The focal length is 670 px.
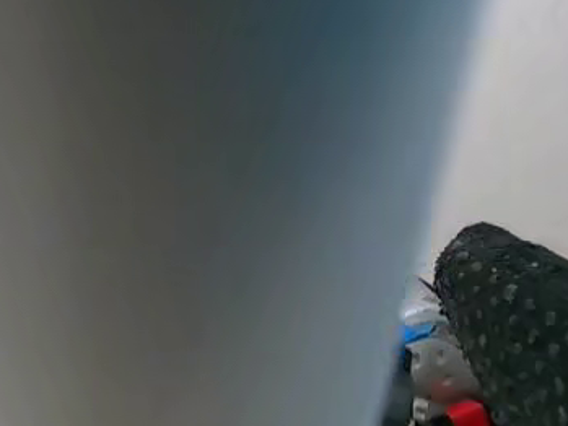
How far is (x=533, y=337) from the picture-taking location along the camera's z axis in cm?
8.4

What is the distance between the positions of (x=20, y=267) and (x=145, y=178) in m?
0.021

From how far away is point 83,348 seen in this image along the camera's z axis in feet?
0.295

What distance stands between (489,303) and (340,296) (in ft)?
0.064

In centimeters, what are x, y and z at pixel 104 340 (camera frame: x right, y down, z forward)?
(-2.5, 1.8, 9.0)

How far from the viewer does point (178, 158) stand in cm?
8.5

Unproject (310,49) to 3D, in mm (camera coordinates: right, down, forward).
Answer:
(3, -21, 84)

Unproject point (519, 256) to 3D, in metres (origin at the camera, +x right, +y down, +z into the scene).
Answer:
(0.032, 0.006, 0.094)

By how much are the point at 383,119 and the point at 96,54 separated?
1.53 inches

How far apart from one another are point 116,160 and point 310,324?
1.33 inches

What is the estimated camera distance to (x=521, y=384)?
82mm

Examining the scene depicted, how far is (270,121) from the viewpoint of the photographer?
86mm

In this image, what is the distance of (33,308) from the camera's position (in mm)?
88

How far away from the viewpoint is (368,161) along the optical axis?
93 mm

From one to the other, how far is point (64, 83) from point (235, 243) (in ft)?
0.099

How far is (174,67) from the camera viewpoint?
81 mm

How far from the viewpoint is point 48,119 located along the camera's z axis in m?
0.081
